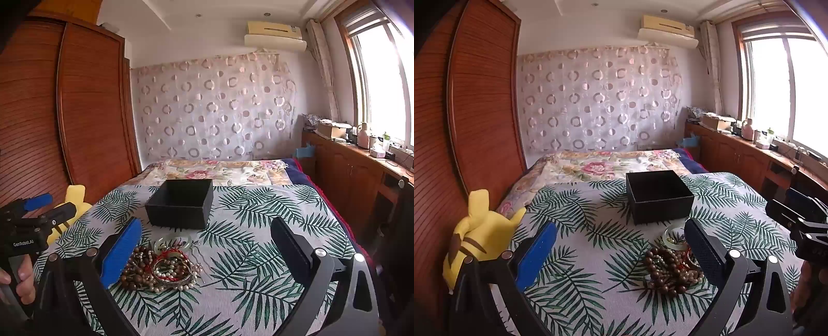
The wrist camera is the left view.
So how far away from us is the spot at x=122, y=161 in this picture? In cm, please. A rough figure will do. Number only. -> 130
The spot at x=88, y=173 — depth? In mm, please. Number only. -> 889
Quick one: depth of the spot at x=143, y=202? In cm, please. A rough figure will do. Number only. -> 43
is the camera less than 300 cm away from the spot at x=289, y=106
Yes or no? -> Yes
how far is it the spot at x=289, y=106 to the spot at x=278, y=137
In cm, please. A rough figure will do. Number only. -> 47
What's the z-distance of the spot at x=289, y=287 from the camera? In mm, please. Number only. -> 163
